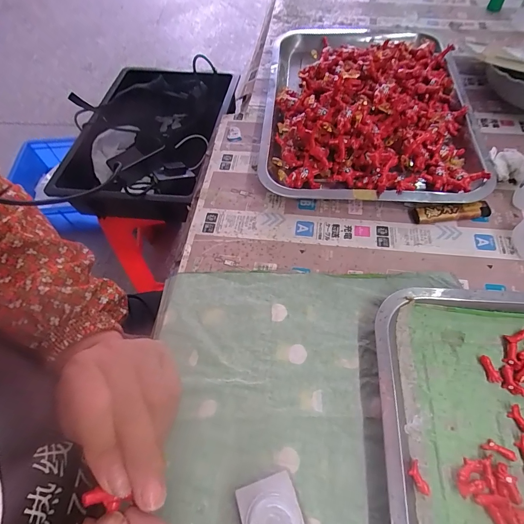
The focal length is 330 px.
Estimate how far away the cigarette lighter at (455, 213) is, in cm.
36.3
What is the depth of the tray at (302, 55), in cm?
44.1
